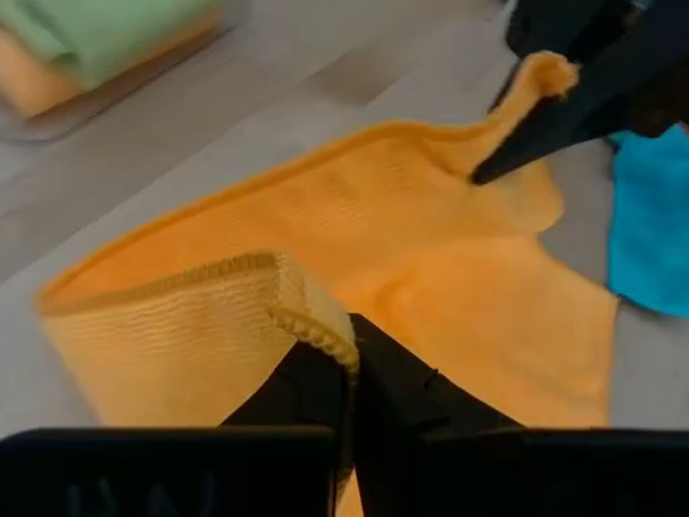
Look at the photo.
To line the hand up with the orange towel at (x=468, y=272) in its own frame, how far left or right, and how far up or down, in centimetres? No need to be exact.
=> right 9, down 5
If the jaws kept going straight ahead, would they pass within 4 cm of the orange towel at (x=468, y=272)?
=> No.
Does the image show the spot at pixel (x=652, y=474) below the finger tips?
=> Yes.
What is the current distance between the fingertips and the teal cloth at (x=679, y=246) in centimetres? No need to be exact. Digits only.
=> 36
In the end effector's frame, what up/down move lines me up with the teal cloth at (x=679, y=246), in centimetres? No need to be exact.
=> down 5
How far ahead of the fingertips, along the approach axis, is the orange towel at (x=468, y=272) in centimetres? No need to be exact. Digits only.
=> 16
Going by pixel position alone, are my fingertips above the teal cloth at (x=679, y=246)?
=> No.
